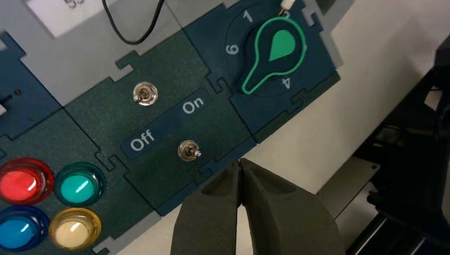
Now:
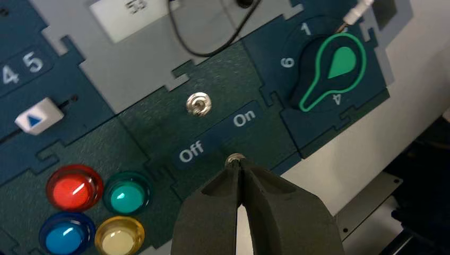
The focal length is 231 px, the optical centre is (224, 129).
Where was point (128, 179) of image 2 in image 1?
[79, 170]
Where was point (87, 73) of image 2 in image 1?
[29, 66]
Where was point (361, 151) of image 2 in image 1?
[328, 137]
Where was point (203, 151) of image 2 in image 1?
[154, 139]
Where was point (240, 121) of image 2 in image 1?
[189, 109]
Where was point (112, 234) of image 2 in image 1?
[66, 226]
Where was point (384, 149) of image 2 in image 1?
[351, 134]
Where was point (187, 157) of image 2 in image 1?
[138, 146]
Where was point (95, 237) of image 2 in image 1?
[49, 230]
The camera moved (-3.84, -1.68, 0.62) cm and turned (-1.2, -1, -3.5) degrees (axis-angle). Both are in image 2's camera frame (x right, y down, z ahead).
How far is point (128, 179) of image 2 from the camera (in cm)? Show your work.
Match in image 1: (79, 170)
Lens distortion: small
With the camera's turn undone = (79, 170) rotated by (1.2, 1, 3.5) degrees = (83, 156)
Shift in x = 83 - 128 = -45 px
Pixels from centre = 83 - 224 = -141 px
Depth = (focal length · move right - pixels from centre · move ahead) / shift = (231 · (-3.84) - (-141) · 0.62) / (-45) = (-887.04 - (-87.42)) / (-45) = -799.62 / (-45) = 17.8 cm
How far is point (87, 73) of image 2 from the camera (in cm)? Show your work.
Match in image 1: (29, 66)
Lens distortion: small
With the camera's turn undone = (29, 66) rotated by (1.2, 1, 3.5) degrees = (39, 50)
Shift in x = 39 - 87 = -48 px
Pixels from centre = 39 - 224 = -185 px
Depth = (focal length · move right - pixels from centre · move ahead) / shift = (231 · (-3.84) - (-185) · 0.62) / (-48) = (-887.04 - (-114.7)) / (-48) = -772.34 / (-48) = 16.1 cm
